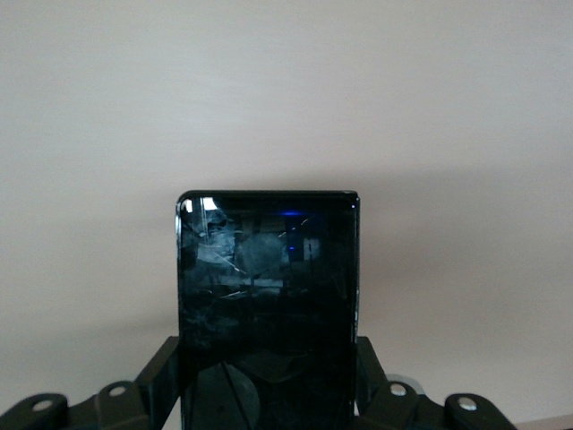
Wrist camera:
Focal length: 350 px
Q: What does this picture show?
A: A black gripper is holding a shiny, smudged black slab in front of a plain pale background.
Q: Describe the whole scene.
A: A glossy black slab with rounded top corners, which looks like a phone or similar device, is held upright between two black gripper fingers. Its surface is smudged and shows reflections of the surroundings. Behind it is a plain pale surface with soft shadows.
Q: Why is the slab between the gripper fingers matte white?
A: It isn't; it's glossy black.
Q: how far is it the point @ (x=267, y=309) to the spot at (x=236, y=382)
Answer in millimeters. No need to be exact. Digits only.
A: 32
